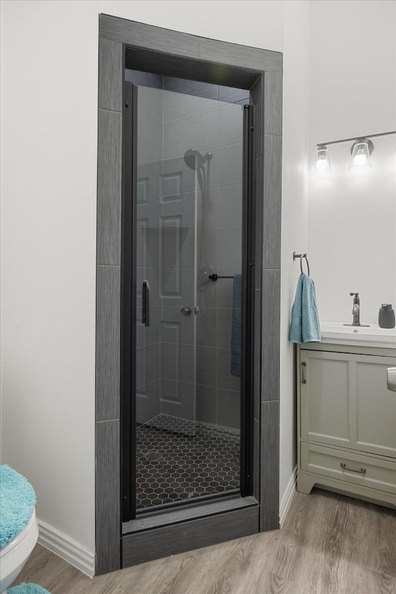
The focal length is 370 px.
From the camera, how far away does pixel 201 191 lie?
72.8 inches

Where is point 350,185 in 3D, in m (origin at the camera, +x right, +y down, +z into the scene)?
(0.96, -0.70, 2.32)

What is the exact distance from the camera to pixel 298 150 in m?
2.08

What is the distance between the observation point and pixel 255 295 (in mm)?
1729

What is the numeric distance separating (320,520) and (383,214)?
173 centimetres

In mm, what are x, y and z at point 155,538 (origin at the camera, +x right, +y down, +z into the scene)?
(-175, 995, 1529)

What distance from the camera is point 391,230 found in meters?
2.22

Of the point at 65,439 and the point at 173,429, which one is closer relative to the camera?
the point at 65,439

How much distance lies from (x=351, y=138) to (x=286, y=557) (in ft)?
7.51

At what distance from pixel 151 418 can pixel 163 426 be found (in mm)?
97

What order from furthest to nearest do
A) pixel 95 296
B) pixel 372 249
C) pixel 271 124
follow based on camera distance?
pixel 372 249
pixel 271 124
pixel 95 296

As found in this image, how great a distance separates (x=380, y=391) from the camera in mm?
1869

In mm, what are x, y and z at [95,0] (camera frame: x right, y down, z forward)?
(-381, -1103, 1377)

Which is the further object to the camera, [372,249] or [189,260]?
[372,249]

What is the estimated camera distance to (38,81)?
1496 millimetres

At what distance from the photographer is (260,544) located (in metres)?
1.64

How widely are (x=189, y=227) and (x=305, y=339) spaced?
32.1 inches

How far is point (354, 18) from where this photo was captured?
2.28m

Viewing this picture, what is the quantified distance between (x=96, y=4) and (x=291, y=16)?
99cm

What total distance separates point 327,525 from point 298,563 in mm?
338

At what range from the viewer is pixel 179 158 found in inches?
72.1

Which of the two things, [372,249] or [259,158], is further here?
[372,249]

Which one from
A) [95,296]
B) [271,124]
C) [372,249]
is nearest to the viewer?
[95,296]
